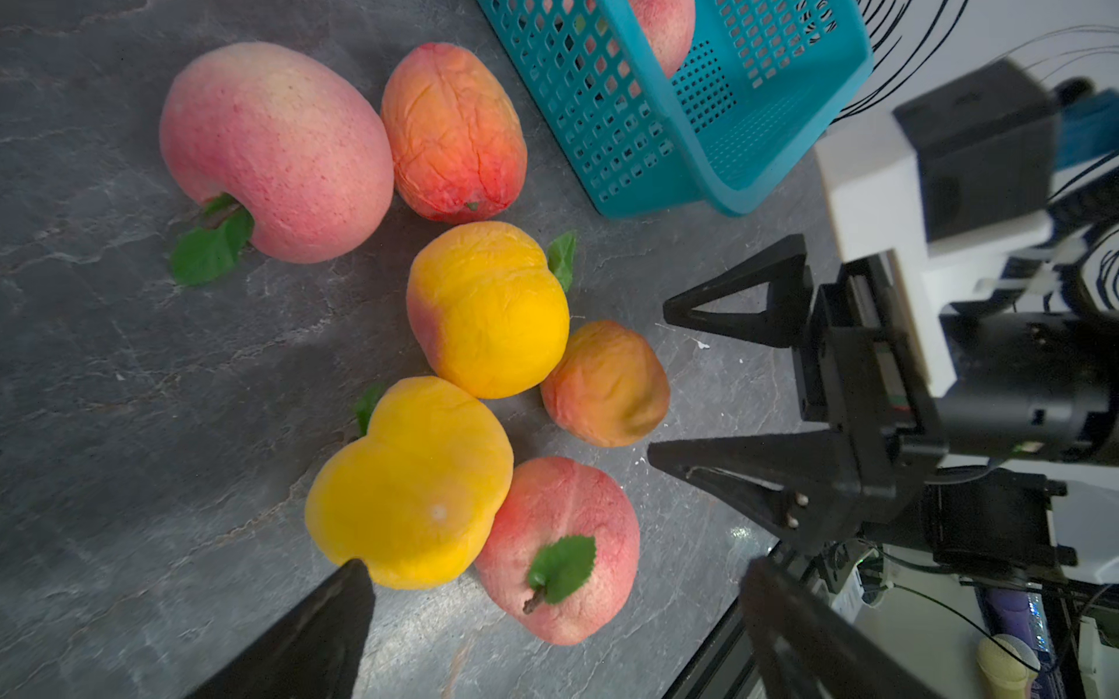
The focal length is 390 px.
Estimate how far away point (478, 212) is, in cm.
20.5
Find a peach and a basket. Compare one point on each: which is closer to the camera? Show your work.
Peach: pixel (274, 137), depth ≈ 12.8 cm
Basket: pixel (748, 66), depth ≈ 41.8 cm
Depths: 12.8 < 41.8
Answer: peach
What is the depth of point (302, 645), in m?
0.069
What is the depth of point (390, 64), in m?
0.223
